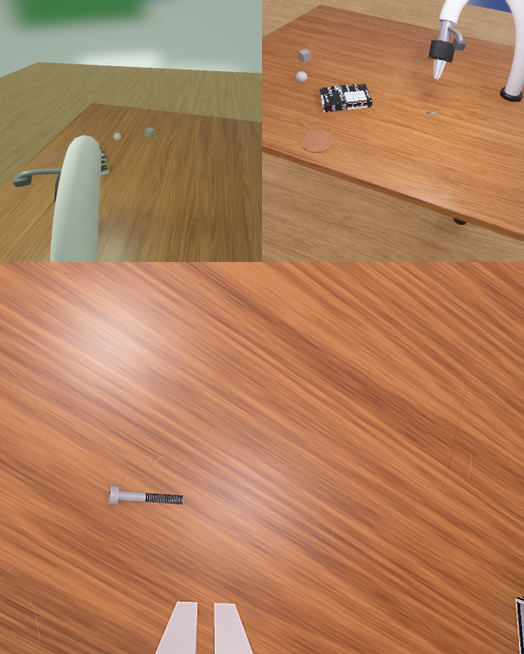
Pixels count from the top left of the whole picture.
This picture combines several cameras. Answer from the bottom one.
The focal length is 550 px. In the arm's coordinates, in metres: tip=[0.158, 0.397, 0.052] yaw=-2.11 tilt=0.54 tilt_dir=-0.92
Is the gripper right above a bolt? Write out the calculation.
Bolt: at (142, 497)
Going straight down, the gripper lands at: (147, 520)
Error right in the image: about -0.003 m
Error up in the image: about 0.012 m
Image right, in the arm's axes = (cos(yaw), sin(yaw)) = (cos(-2.11), sin(-2.11)) = (-0.513, -0.858)
Image up, in the arm's axes = (-sin(yaw), cos(yaw)) = (0.858, -0.513)
Move = error right * image right + error up * image up = -0.003 * (-0.513, -0.858) + 0.012 * (0.858, -0.513) = (0.012, -0.004) m
Goal = tip + move = (0.158, 0.397) + (0.012, -0.004) = (0.170, 0.393) m
Distance to move = sqrt(0.012^2 + (-0.004)^2) = 0.013 m
Lined up (within 0.02 m)? 0.013 < 0.02, so yes
